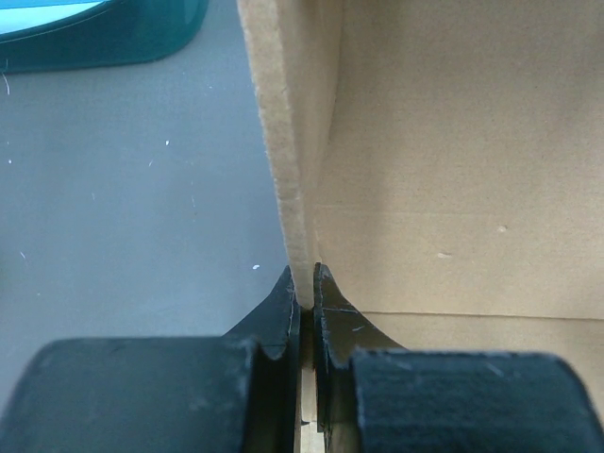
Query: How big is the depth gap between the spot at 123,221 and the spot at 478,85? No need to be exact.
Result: Around 10cm.
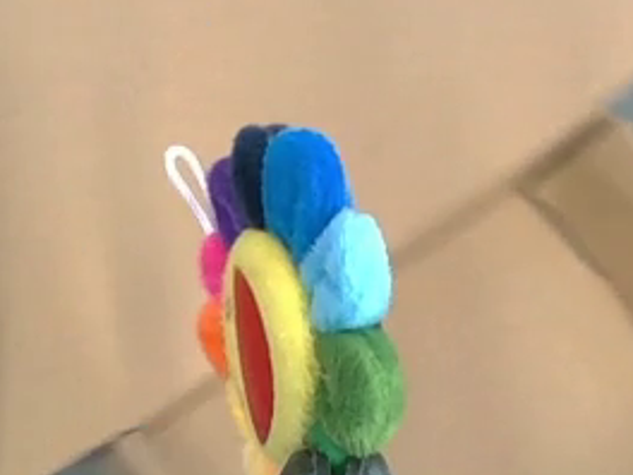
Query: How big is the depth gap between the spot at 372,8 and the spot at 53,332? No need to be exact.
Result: Around 6cm.
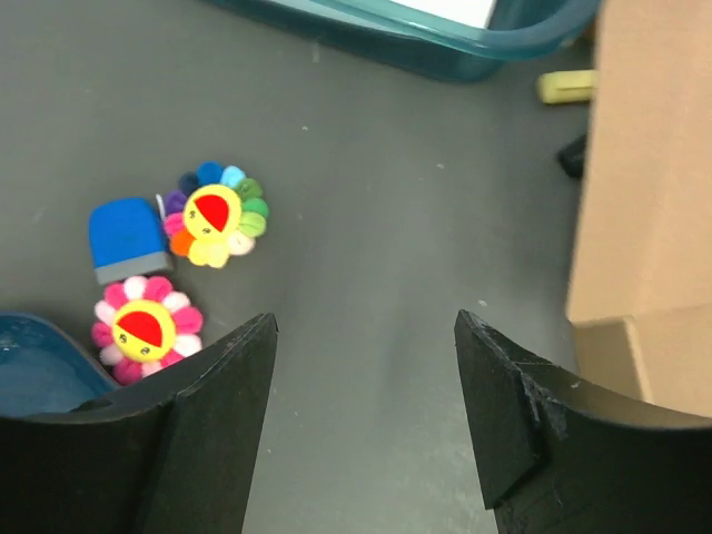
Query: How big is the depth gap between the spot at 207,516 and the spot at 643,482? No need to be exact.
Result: Around 3cm.
